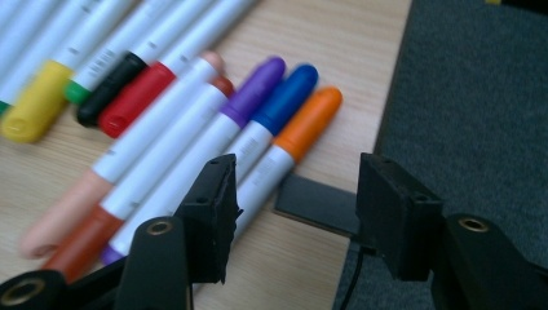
The arm must reach the purple marker at (x=160, y=203), starting from the blue-capped marker at (x=270, y=118); which direction across the image is that, left or right?
1: right
2: left
-> 2
If a person has spotted the blue-capped marker at (x=270, y=118), is looking leftward in the picture the right advice for finding the purple marker at (x=160, y=203)?
1: no
2: yes
-> 2
